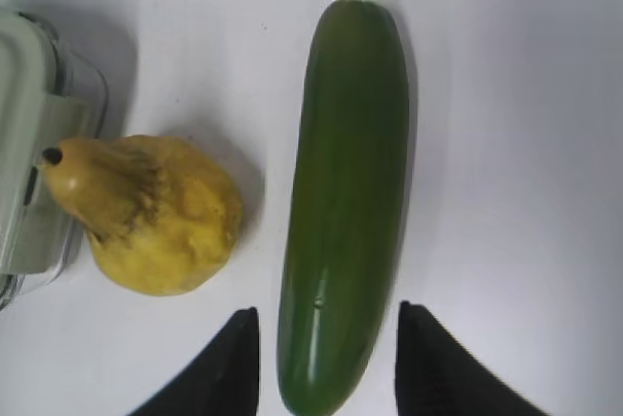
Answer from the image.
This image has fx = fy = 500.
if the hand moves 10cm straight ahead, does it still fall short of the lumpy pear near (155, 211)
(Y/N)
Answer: N.
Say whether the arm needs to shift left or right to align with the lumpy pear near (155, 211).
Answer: Left.
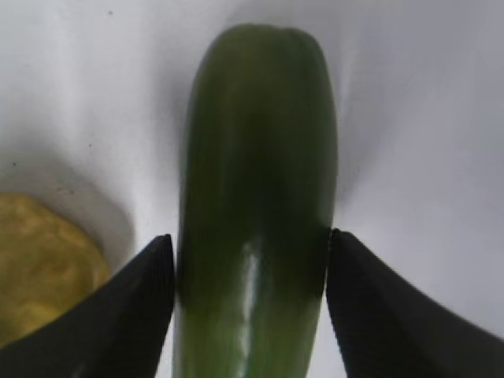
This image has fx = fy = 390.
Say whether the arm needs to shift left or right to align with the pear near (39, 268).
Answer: Left.
